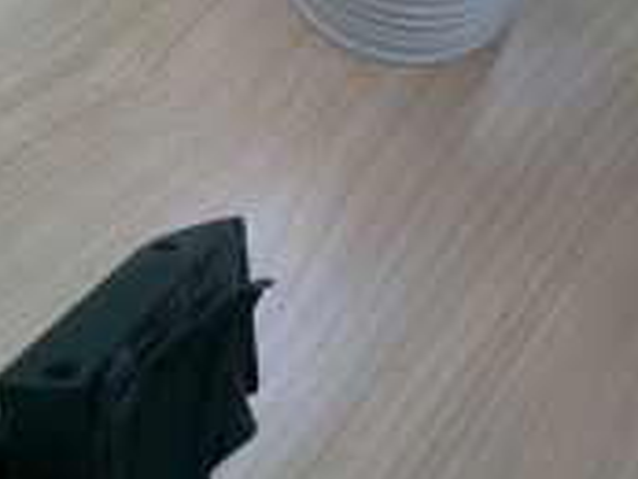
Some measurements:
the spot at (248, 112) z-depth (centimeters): 22.4
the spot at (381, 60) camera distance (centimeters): 23.2
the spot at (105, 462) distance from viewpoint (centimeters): 7.0
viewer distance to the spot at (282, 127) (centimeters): 22.3
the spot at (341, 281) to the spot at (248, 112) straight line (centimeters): 5.4
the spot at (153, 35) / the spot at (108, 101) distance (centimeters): 2.4
